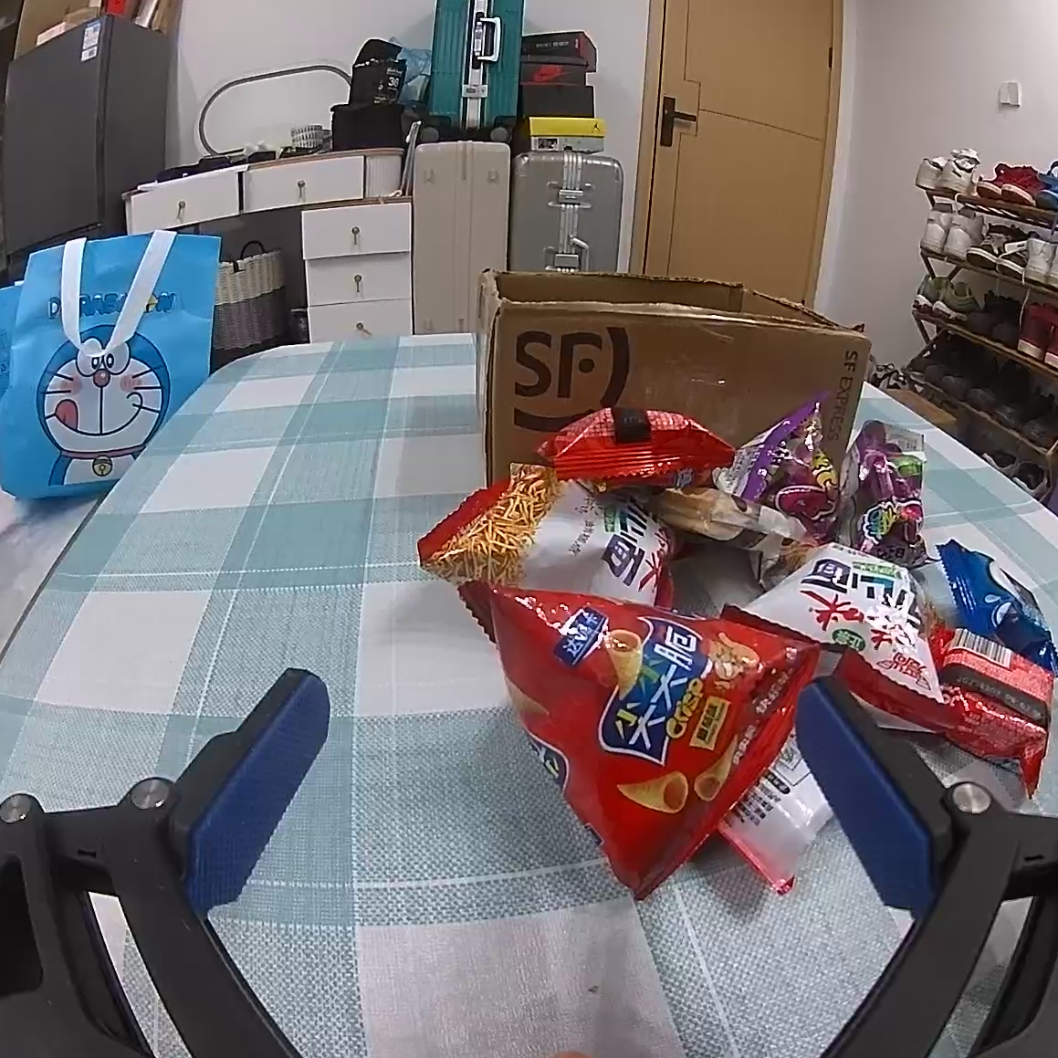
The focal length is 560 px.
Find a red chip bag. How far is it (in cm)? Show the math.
Location: (615, 445)
Edges: (636, 409), (636, 484)
Span in the image = 484 - 409 = 75 px
True span ≈ 4.1 cm
Depth = focal length · true span / span in the image = 560 · 4.1 / 75 = 30.6 cm
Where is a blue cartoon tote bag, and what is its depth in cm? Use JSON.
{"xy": [113, 319], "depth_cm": 54.3}
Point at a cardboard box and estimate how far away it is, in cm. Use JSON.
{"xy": [565, 347], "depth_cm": 35.9}
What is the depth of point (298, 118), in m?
2.175
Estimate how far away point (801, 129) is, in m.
2.815
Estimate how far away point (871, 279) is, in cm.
305.0
